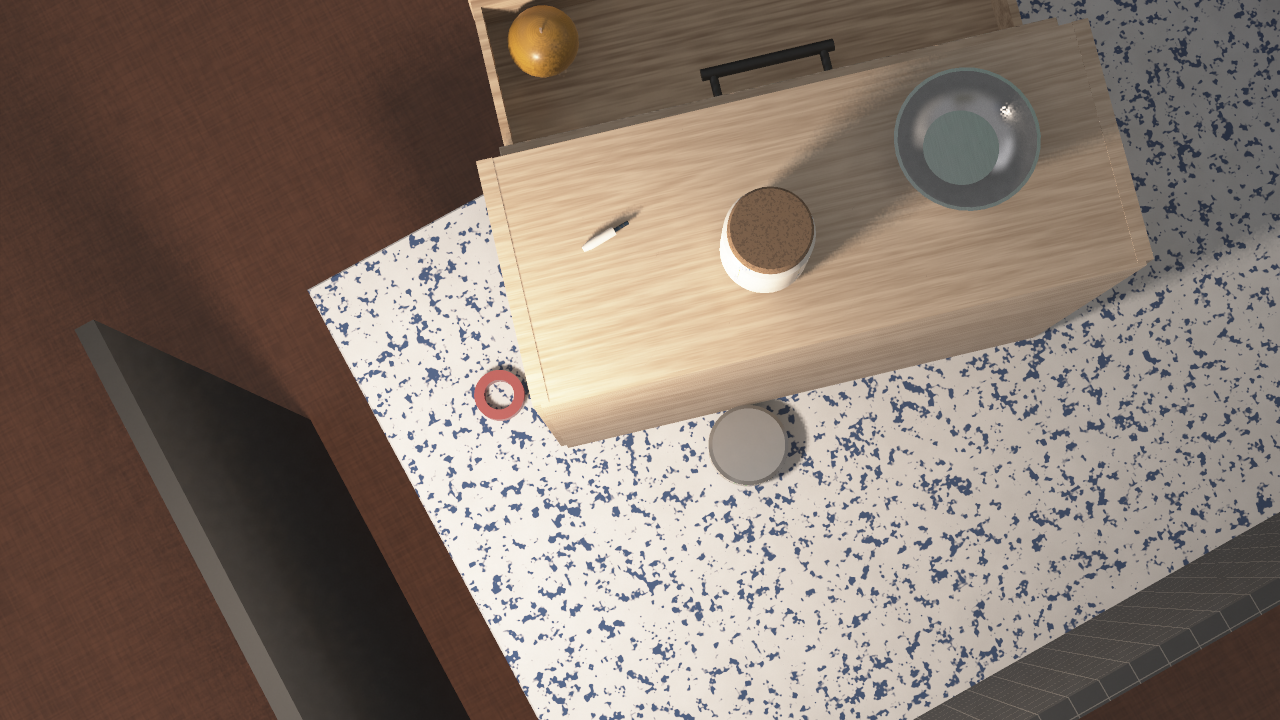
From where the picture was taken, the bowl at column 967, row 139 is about 1.55 m away.
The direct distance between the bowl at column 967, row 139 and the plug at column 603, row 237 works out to 0.32 m.
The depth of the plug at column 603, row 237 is 1.54 m.
